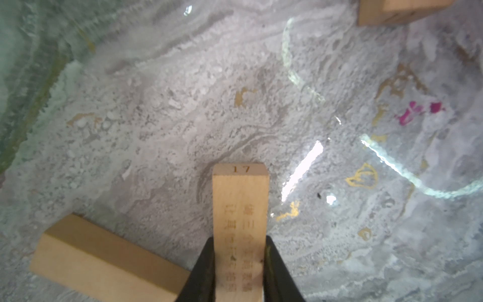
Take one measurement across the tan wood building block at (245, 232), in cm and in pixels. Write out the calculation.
True size ≈ 2.4 cm
Edge pixels: (213, 232), (266, 232)
Size in pixels = 266 − 213 = 53 px
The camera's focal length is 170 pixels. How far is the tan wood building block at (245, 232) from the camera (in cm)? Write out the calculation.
Depth = focal length × true size ÷ size in pixels = 170 × 2.4 ÷ 53 = 7.7 cm
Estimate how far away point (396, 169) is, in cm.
8.8
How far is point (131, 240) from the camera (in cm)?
9.5
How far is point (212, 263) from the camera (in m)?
0.076
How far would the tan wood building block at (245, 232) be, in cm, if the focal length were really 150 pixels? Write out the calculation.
Depth = focal length × true size ÷ size in pixels = 150 × 2.4 ÷ 53 = 6.8 cm
